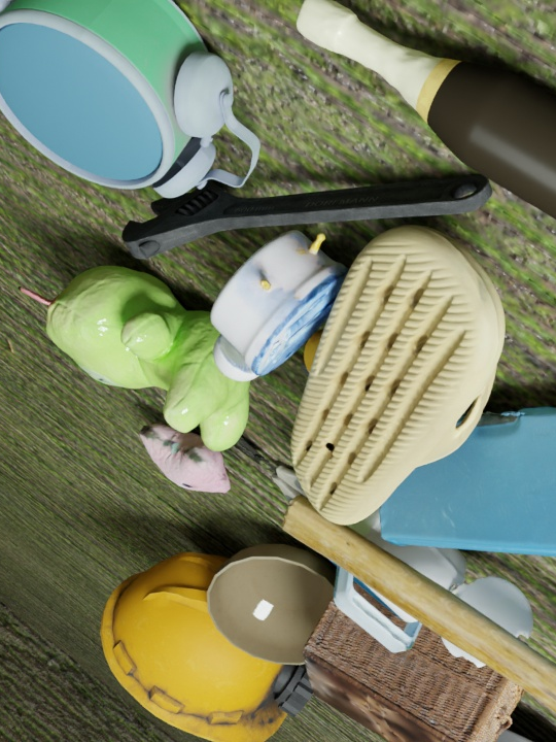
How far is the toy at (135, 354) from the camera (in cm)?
75.0
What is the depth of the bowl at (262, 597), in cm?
100.4
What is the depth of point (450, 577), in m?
0.71
